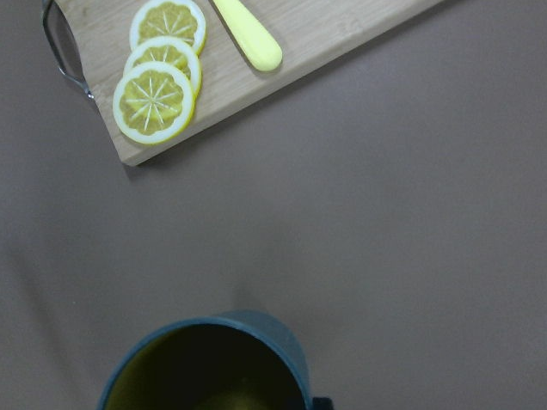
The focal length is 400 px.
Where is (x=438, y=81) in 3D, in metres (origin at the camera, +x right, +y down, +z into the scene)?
(0.114, -0.086, 0.274)

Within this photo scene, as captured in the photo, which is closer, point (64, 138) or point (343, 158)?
point (343, 158)

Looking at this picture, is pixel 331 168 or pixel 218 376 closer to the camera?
pixel 218 376

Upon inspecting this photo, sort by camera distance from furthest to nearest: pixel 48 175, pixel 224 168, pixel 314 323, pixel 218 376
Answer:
pixel 48 175
pixel 224 168
pixel 314 323
pixel 218 376

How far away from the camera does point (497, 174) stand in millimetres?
261

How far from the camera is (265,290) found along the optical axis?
0.902 feet

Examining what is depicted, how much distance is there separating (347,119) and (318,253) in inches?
3.77

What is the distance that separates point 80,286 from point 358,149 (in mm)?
226

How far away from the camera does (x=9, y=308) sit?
30.3 centimetres

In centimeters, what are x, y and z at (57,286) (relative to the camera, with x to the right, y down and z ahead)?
(-16.2, 6.1, 29.9)

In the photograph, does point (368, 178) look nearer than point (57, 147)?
Yes

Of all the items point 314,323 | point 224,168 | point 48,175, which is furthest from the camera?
point 48,175

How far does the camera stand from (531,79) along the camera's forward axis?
0.868 feet

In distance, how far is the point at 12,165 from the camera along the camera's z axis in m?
0.317

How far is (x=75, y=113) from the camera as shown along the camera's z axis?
314 millimetres

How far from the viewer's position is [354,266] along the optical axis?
0.268 meters

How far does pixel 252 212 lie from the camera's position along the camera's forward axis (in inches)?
11.14

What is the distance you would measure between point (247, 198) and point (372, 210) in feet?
0.288

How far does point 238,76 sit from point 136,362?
191 millimetres

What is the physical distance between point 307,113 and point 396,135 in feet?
0.210

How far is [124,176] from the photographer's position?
0.301 m

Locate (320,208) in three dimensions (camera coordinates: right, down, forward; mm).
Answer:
(33, 2, 276)

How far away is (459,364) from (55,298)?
287mm
